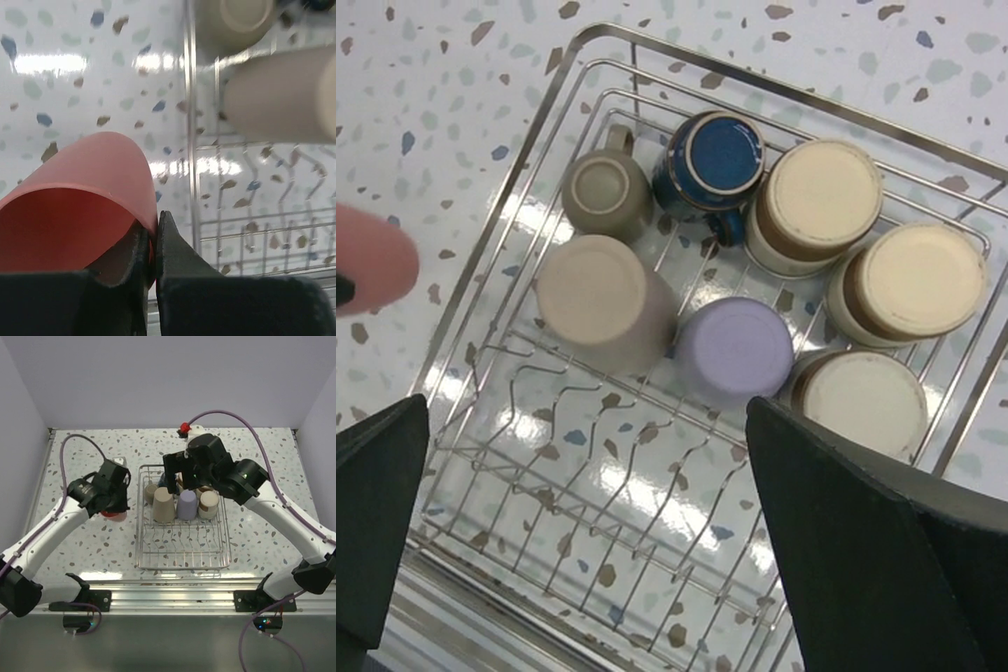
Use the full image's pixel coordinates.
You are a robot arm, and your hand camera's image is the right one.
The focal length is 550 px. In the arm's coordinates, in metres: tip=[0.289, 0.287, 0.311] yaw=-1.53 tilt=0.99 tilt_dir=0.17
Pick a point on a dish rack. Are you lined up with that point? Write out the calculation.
Dish rack: at (594, 491)
Where the gripper would land, going straight down: (659, 402)
Offset right in the picture ~ -0.054 m
Offset up in the picture ~ -0.072 m
Picture right, in the arm's axes = (cos(yaw), sin(yaw)) = (cos(-1.53), sin(-1.53)) = (0.041, -0.999)
Picture up, in the arm's axes = (-sin(yaw), cos(yaw)) = (0.999, 0.041)
Move = offset right * picture right + offset up * picture up = -0.054 * (0.041, -0.999) + (-0.072) * (0.999, 0.041) = (-0.074, 0.051) m
Goal = tip + move = (0.289, 0.287) + (-0.074, 0.051) = (0.215, 0.338) m
Distance to move = sqrt((-0.074)**2 + 0.051**2) = 0.090 m
Lined up (within 0.02 m)? 0.090 >= 0.02, so no
